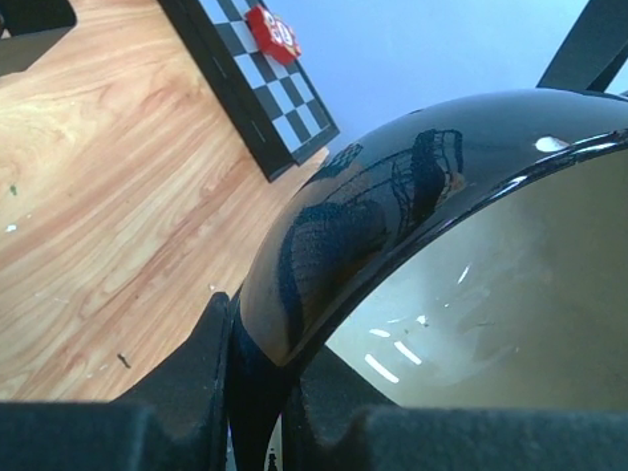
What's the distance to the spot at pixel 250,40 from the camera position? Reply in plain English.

Around 59.3 centimeters.

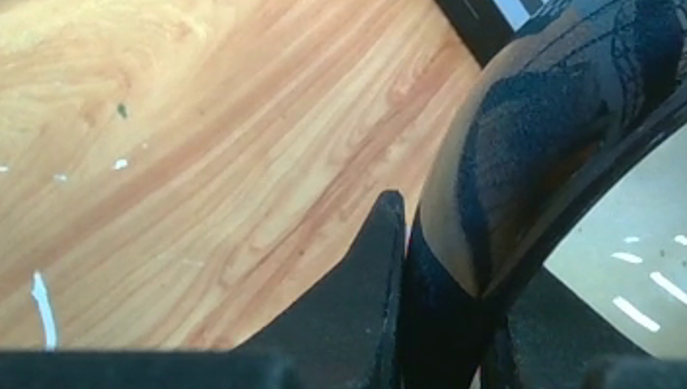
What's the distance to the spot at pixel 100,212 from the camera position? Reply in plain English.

Around 33.2 centimeters.

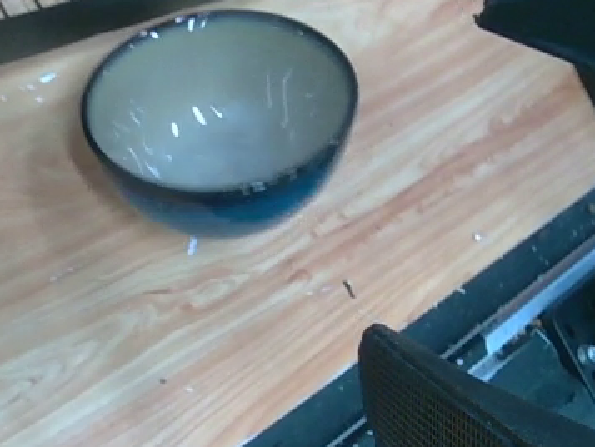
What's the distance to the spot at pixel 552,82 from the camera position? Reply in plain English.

Around 58.0 centimeters.

